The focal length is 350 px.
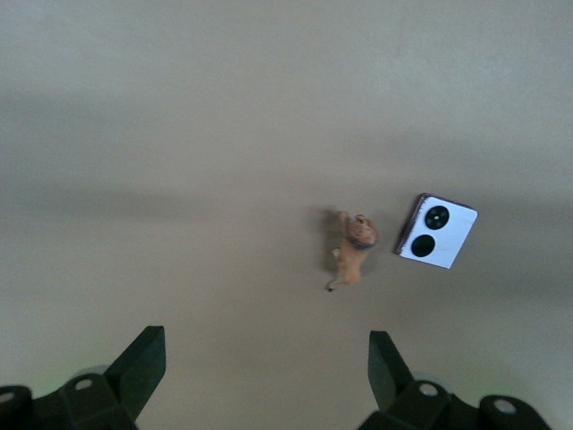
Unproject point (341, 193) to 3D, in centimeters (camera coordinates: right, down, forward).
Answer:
(6.3, -3.1, 42.1)

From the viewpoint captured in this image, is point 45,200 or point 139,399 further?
point 45,200

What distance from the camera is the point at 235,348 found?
0.492 meters

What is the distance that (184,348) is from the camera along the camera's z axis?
0.486 meters

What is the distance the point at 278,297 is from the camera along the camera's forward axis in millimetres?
467

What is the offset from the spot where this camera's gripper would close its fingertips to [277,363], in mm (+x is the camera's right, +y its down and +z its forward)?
(-6, 150, 344)

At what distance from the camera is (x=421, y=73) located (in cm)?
37.7

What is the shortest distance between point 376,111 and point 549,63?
0.654ft

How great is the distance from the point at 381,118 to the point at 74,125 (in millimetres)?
337

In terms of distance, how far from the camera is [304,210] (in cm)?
42.5

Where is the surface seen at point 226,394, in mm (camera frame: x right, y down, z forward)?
(-96, 266, 522)

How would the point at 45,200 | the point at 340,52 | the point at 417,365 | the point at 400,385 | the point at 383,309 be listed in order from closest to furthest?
the point at 400,385, the point at 340,52, the point at 45,200, the point at 383,309, the point at 417,365

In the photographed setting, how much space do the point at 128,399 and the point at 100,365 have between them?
1.470 feet

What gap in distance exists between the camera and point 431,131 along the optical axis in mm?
402

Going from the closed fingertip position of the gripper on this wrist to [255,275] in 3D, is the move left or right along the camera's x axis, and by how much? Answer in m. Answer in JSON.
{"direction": "left", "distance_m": 0.034}

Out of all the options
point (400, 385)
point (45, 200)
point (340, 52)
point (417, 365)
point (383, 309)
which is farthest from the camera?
point (417, 365)

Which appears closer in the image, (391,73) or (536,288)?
(391,73)

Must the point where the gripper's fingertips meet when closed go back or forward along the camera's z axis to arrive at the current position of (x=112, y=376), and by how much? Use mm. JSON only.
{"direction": "back", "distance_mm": 46}

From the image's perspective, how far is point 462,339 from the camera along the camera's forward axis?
52.0 cm

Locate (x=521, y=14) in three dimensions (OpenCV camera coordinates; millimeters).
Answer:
(245, -216, 364)

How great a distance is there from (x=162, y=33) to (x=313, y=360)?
1.505 feet

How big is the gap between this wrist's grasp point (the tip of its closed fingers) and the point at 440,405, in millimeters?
85

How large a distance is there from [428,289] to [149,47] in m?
0.452

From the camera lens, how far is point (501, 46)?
37.4 centimetres

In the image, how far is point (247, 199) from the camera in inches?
16.32

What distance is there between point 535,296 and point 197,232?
19.21 inches
